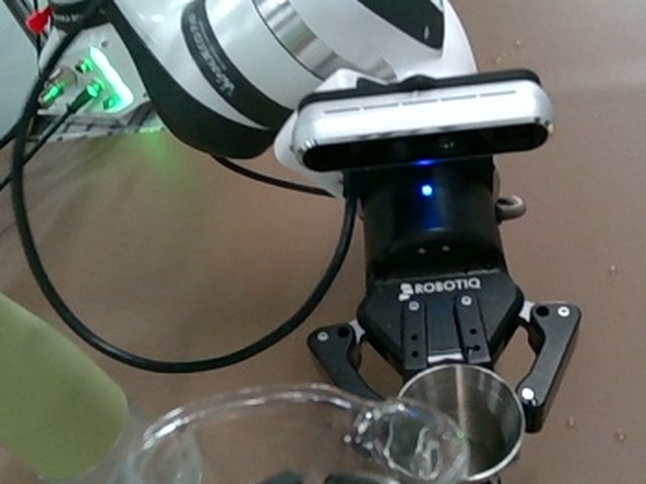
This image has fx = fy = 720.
Determine the distance from the point at <30, 359> to the point at <226, 252>. I need it in cm.
The actual distance between the point at <30, 359> and the point at <226, 252> is close to 28.7 centimeters.

What's the z-distance of the point at <478, 224> from the camera? I need it in cm.
The distance from the camera to the point at <478, 224> is 31.6 centimeters.

What's the z-distance of the point at <639, 303> from the camera? I need it in cm.
The z-distance from the camera to the point at <639, 303> is 50.5 centimeters.

The point at <30, 359> or the point at <556, 2>: which one is nearer the camera?
Of the two, the point at <30, 359> and the point at <556, 2>, the one nearest the camera is the point at <30, 359>.

Judging from the image, how far is the point at <478, 224> from the point at <639, 303>? I need it in cm.
The Euclidean distance from the point at <478, 224> to the point at <639, 303> measures 25.4 centimeters.

